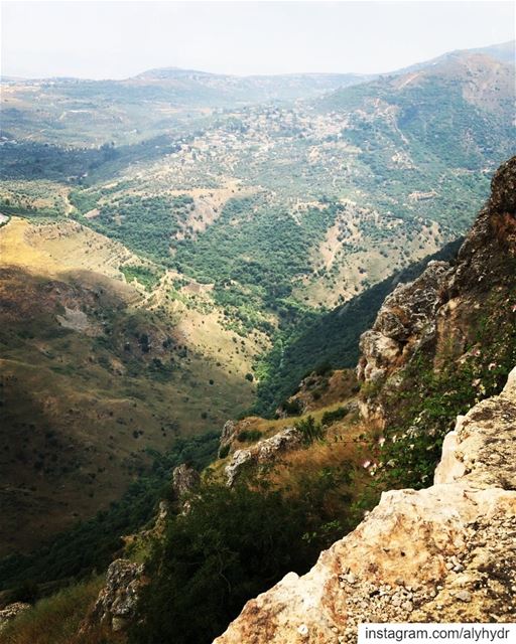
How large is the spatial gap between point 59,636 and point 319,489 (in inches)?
640

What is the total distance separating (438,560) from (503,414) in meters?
5.48

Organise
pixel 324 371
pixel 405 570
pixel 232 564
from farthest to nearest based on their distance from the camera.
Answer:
pixel 324 371 > pixel 232 564 > pixel 405 570

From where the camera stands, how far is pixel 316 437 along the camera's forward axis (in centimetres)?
2962

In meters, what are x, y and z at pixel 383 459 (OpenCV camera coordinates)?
(4.68, 5.13, 17.33)

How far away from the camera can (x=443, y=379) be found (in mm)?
19125

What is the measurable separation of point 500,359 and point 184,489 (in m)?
33.9

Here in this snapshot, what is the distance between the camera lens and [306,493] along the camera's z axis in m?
19.0

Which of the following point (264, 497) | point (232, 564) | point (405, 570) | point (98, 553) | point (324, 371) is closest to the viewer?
point (405, 570)

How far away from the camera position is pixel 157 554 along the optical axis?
18.6 m

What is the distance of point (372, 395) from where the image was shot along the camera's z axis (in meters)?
27.7

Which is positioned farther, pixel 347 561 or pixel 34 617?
pixel 34 617

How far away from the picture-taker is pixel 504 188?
2694cm

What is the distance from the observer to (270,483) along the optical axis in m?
21.7

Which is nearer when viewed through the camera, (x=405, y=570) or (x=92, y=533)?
(x=405, y=570)

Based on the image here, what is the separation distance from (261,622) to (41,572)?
71.4m

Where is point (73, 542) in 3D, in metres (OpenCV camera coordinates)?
(-29.87, 35.73, 75.06)

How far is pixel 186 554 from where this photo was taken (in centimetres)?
1669

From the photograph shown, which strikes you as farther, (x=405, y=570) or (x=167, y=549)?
(x=167, y=549)

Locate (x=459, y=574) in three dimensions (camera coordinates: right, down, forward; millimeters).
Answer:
(3873, 4863, 8953)

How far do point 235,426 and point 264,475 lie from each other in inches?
1358

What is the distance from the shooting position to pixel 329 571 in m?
9.80

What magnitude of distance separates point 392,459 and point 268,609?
27.4 ft
